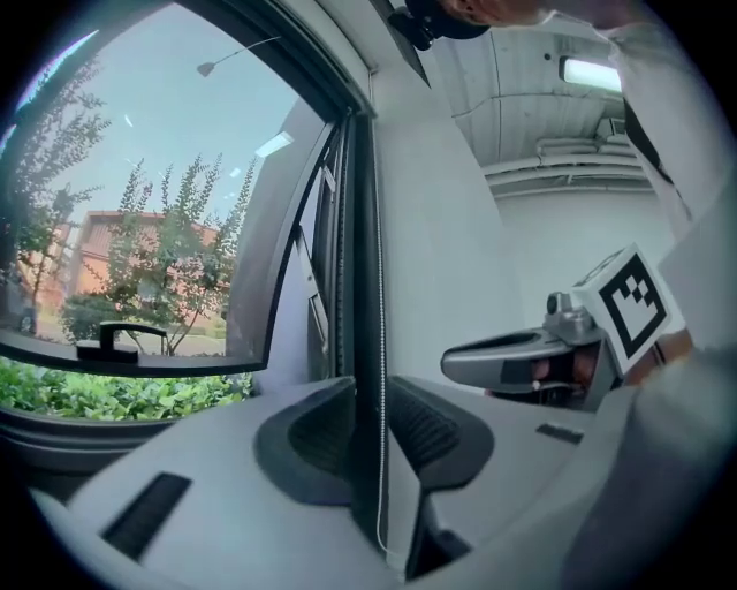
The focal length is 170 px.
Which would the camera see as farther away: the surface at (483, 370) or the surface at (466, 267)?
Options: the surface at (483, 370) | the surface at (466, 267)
the surface at (466, 267)
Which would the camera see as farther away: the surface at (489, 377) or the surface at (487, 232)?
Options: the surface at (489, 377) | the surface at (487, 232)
the surface at (487, 232)
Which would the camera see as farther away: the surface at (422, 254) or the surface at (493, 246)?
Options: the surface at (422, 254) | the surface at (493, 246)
the surface at (422, 254)
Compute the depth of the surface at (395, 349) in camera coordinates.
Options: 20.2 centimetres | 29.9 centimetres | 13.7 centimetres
29.9 centimetres
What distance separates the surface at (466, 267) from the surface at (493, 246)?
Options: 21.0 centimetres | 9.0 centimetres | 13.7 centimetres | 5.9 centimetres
5.9 centimetres
